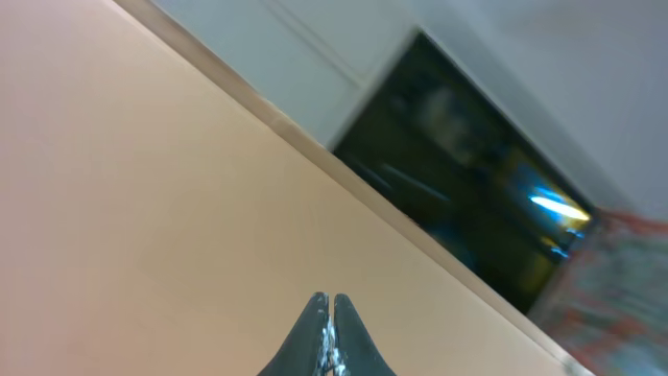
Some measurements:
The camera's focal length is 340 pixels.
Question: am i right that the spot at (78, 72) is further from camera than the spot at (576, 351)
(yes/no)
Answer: No.

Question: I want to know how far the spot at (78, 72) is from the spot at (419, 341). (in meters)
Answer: ~0.74 metres.

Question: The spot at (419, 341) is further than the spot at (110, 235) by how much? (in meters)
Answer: ~0.22 metres.

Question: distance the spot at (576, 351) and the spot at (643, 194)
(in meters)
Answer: ~1.20 metres.

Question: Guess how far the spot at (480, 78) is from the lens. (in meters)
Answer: ~2.45 metres.

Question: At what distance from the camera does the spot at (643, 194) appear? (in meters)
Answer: ~2.36 metres.

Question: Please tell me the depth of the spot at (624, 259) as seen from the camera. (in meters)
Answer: ~2.44 metres.

